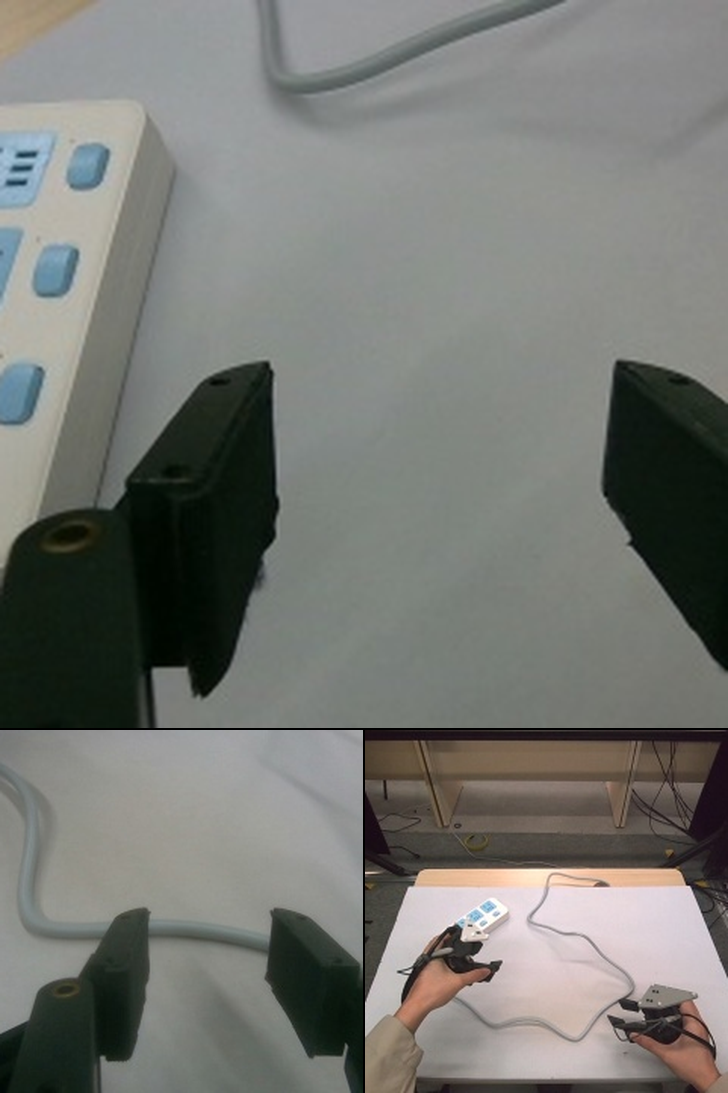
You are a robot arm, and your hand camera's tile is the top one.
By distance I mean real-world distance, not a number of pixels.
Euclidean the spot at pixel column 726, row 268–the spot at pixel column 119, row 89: 0.25 metres
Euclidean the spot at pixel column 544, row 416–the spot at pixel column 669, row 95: 0.14 metres
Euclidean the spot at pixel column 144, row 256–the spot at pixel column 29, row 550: 0.18 metres
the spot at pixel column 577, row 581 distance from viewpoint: 0.18 metres
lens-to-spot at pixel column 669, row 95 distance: 0.25 metres
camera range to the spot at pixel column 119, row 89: 0.29 metres
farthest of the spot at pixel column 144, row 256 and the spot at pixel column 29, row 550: the spot at pixel column 144, row 256
